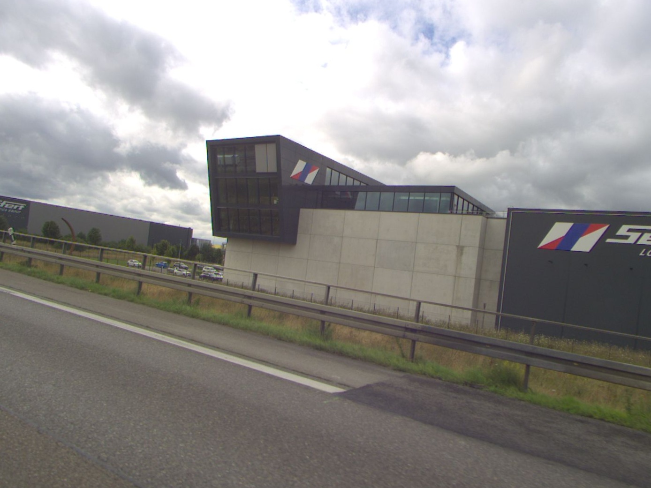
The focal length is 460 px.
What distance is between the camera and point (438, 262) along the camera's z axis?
63.2 metres

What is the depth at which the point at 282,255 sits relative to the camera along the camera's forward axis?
79211mm

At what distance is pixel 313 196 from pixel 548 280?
40.2m

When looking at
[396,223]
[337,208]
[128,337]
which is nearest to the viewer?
[128,337]

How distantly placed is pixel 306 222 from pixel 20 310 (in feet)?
226

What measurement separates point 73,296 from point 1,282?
2.16 meters

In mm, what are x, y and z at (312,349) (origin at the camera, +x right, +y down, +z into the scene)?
(-229, 1891, 8554)

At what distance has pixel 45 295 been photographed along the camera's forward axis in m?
10.5

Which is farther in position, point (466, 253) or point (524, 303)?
point (466, 253)

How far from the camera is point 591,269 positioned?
52614 mm

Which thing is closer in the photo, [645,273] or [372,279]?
[645,273]

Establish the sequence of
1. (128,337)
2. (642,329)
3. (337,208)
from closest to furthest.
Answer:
(128,337) < (642,329) < (337,208)

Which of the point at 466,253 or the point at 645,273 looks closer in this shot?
the point at 645,273

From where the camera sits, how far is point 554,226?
5530 cm

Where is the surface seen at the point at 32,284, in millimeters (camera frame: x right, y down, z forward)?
(-7627, 1025, 12273)

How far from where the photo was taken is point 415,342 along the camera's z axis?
329 inches

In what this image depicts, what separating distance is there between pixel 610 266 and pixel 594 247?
2652 mm

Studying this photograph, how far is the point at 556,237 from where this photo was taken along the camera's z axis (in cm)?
5508

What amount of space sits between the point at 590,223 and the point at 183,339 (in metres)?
56.5

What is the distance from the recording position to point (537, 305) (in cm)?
5548

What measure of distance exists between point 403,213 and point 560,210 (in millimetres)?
20714

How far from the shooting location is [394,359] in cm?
809

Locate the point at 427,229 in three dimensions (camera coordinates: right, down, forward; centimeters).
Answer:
(1445, -197, 6461)
